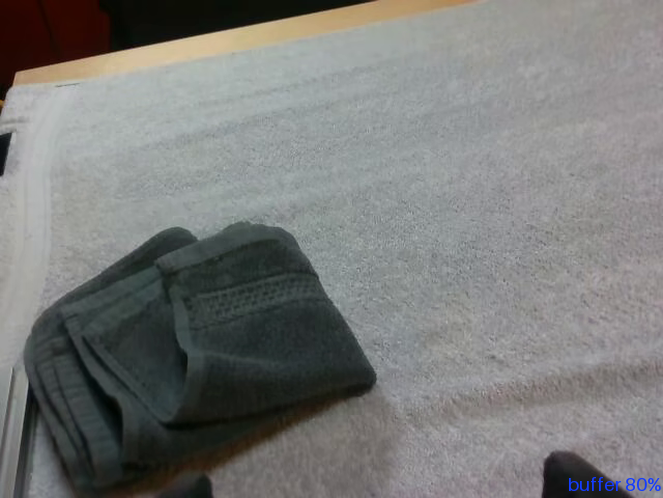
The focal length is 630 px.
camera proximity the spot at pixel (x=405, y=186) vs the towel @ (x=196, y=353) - The towel @ (x=196, y=353).
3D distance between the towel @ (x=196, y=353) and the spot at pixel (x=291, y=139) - 28.1cm.
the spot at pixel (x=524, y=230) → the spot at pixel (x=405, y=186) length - 11.1cm.
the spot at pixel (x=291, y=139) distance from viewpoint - 61.0cm.
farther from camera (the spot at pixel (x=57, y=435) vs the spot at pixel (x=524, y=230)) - The spot at pixel (x=524, y=230).
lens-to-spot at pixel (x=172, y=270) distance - 43.8cm.
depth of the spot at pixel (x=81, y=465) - 38.9cm.
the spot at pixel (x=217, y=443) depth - 39.6cm.
